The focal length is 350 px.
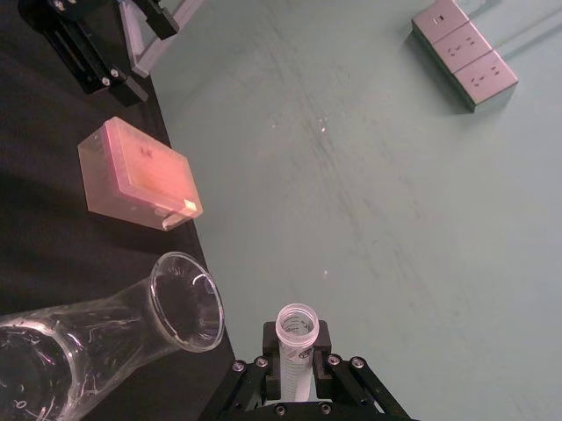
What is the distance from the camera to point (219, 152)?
3.057ft

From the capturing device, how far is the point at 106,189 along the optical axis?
0.318 metres

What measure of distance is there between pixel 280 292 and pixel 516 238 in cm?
48.3

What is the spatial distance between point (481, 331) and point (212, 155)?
731 millimetres

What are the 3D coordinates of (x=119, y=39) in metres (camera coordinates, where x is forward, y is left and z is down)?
(0.536, 0.250, -0.269)

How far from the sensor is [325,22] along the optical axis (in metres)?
0.889

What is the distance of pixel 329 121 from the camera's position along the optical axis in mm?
827

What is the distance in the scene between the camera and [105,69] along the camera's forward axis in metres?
0.211

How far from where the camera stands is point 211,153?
0.941m

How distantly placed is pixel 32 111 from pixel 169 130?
72.2 cm

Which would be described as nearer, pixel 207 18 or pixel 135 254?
pixel 135 254

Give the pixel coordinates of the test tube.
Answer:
[293, 342]

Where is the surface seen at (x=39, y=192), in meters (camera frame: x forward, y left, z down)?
(0.289, 0.202, -0.016)

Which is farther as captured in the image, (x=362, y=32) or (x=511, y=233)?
(x=362, y=32)

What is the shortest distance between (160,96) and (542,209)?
102.3 centimetres

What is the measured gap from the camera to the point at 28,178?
286 mm

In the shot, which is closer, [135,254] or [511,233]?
[135,254]

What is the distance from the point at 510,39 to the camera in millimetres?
708
